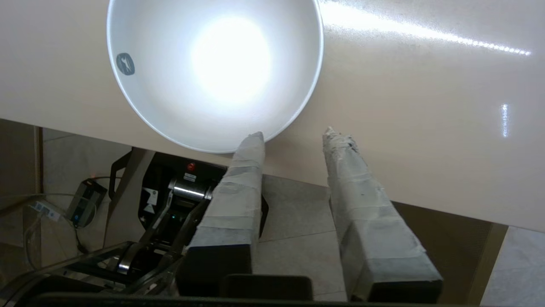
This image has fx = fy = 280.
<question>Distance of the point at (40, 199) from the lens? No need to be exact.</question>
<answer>Maybe 1293 millimetres.</answer>
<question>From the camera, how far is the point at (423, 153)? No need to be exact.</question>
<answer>Roughly 213 millimetres from the viewpoint.</answer>
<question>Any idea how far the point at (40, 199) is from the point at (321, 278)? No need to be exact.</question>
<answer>Roughly 1378 millimetres.</answer>
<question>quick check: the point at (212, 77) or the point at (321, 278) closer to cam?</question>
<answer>The point at (212, 77) is closest.</answer>
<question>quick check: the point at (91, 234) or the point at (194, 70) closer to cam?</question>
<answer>The point at (194, 70), by the look of it.</answer>
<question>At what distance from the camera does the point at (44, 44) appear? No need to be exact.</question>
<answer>Roughly 213 millimetres.</answer>
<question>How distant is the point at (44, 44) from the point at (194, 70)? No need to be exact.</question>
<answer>Looks like 128 millimetres.</answer>
